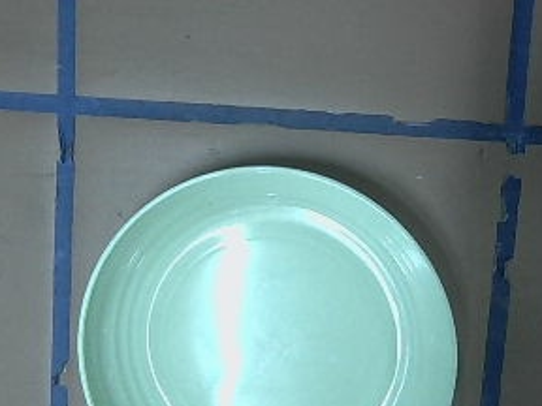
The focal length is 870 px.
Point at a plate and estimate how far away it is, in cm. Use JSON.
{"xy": [268, 350], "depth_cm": 48.3}
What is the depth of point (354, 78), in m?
0.46
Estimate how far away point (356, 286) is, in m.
0.47
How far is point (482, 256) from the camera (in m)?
0.47
